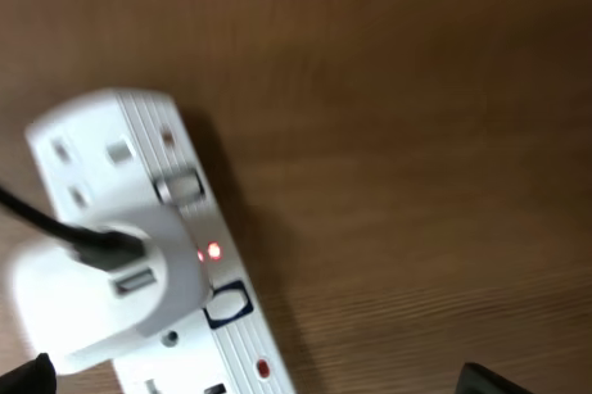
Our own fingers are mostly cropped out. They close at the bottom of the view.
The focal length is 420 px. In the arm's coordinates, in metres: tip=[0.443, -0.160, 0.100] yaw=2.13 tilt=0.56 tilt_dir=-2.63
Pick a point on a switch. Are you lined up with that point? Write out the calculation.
Switch: pixel (180, 186)
Spot straight below the gripper: (250, 337)
Offset right in the picture ≈ -0.031 m
Offset up in the picture ≈ 0.064 m
Picture right, in the arm's axes = (cos(yaw), sin(yaw)) = (cos(2.13), sin(2.13)) = (-0.531, 0.848)
Picture up, in the arm's axes = (-sin(yaw), cos(yaw)) = (-0.848, -0.531)
Move = offset right · picture right + offset up · picture up = -0.031 · (-0.531, 0.848) + 0.064 · (-0.848, -0.531) = (-0.038, -0.060) m
Target = tip + move = (0.443, -0.160) + (-0.038, -0.060) = (0.405, -0.220) m
Length of the move = √((-0.038)² + (-0.060)²) = 0.071 m
Lined up (within 0.02 m)? 0.071 ≥ 0.02, so no
